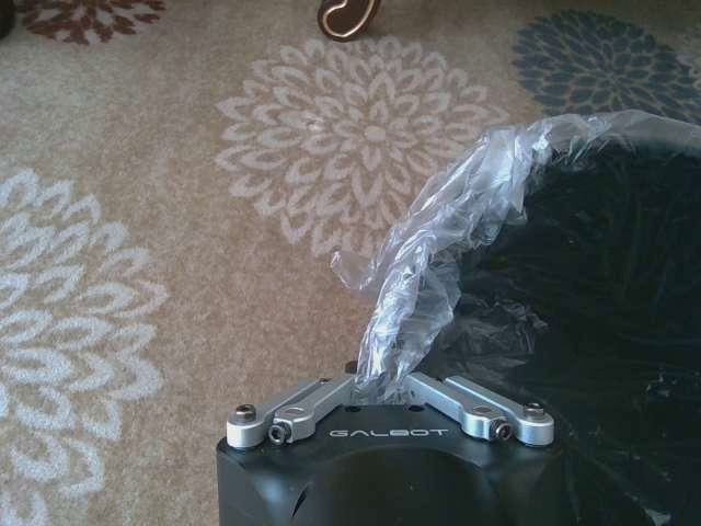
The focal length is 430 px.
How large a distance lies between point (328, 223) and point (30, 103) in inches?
17.01

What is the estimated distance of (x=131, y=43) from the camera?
642 mm

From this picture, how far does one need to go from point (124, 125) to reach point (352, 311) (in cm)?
39.9

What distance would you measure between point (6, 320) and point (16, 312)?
12 millimetres

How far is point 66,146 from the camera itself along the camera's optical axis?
0.551m

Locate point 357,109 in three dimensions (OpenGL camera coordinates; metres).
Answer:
(0.008, 0.242, -0.649)

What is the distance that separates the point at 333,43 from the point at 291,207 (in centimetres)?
32.9

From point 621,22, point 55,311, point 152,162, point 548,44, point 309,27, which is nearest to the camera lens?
point 55,311

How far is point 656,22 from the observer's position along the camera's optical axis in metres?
0.860

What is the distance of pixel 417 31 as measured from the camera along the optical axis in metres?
0.746

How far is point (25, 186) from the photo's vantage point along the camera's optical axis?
0.519 metres

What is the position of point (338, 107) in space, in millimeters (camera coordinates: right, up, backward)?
(-20, 242, -644)

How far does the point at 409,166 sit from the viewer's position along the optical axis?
24.27 inches

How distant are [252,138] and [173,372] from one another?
12.92 inches

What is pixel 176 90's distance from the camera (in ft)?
2.020

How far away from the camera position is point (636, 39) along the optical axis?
2.716ft

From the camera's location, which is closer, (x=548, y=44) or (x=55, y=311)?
(x=55, y=311)

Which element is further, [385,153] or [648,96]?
[648,96]

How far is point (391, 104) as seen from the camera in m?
0.663

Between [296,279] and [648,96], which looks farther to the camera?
[648,96]

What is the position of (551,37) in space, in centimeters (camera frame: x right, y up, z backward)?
(37.0, 43.0, -79.2)

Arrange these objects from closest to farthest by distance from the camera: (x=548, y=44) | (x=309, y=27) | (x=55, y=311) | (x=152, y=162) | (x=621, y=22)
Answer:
(x=55, y=311) < (x=152, y=162) < (x=309, y=27) < (x=548, y=44) < (x=621, y=22)

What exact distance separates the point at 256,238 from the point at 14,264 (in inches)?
10.53
